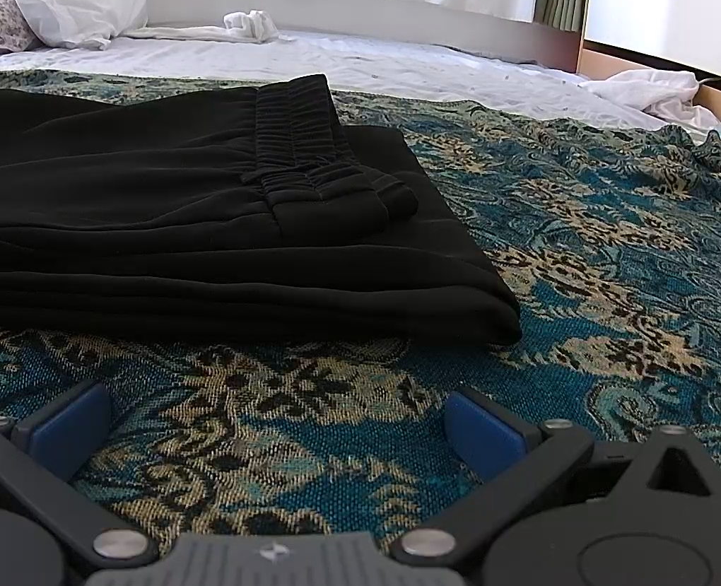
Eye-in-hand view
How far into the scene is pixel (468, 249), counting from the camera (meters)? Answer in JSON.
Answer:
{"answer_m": 0.222}
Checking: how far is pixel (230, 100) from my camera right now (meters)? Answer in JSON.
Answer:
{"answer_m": 0.310}
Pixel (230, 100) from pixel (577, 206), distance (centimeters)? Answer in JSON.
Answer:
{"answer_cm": 24.5}
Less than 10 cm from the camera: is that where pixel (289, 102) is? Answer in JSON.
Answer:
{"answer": false}
